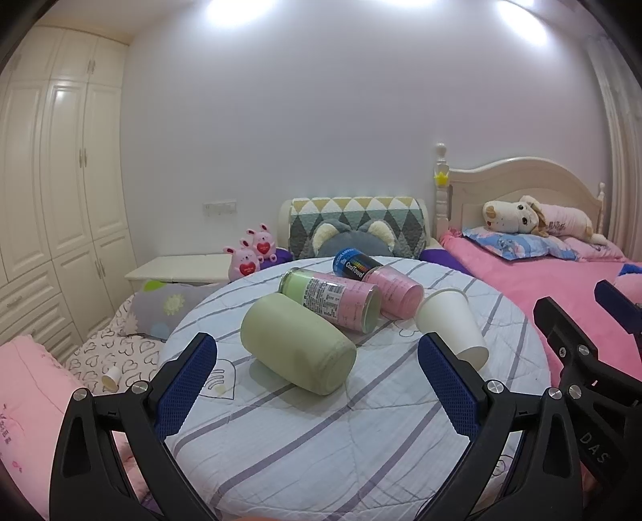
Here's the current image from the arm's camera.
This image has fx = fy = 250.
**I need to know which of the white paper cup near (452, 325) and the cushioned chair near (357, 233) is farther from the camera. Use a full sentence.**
Between the white paper cup near (452, 325) and the cushioned chair near (357, 233), the greater distance from the camera belongs to the cushioned chair.

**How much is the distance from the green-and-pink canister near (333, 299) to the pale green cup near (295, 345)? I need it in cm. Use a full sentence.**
In the real scene, the green-and-pink canister near (333, 299) and the pale green cup near (295, 345) are separated by 10.3 centimetres, point to point.

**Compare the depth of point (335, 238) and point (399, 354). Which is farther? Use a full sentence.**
Of the pair point (335, 238) and point (399, 354), the one farther out is point (335, 238).

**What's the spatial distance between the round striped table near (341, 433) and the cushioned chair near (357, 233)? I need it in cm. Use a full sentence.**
Between the round striped table near (341, 433) and the cushioned chair near (357, 233), the distance is 93.1 centimetres.

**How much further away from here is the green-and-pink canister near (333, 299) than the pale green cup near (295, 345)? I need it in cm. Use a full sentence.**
Behind the pale green cup near (295, 345), at a greater camera distance, sits the green-and-pink canister near (333, 299), by 9.1 centimetres.

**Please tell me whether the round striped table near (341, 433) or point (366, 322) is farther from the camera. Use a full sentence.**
Of the round striped table near (341, 433) and point (366, 322), the camera is farther from point (366, 322).

